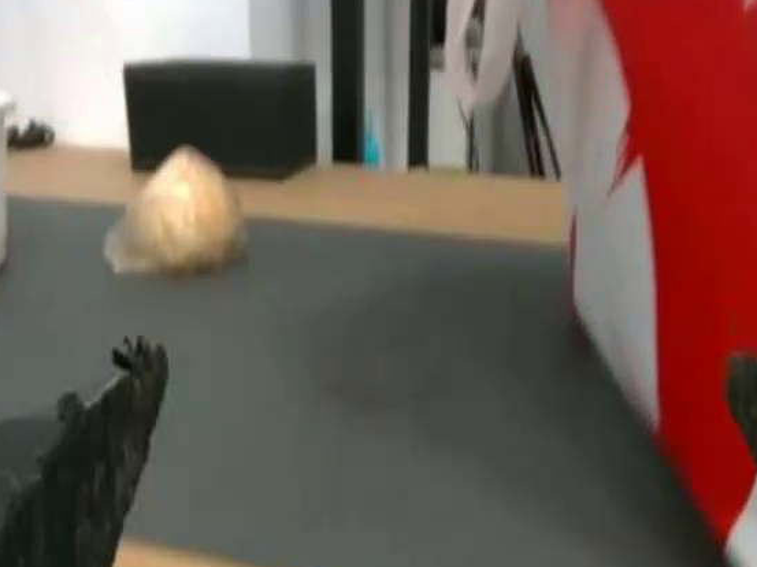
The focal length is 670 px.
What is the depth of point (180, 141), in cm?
78.9
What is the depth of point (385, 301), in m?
0.447
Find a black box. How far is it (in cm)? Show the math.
Location: (247, 112)
Edges: (127, 119), (315, 119)
Span in pixels = 315 - 127 = 188 px
Real span ≈ 22.4 cm
Distance from the camera = focal length × real span / span in pixels = 670 × 22.4 / 188 = 79.8 cm
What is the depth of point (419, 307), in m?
0.443
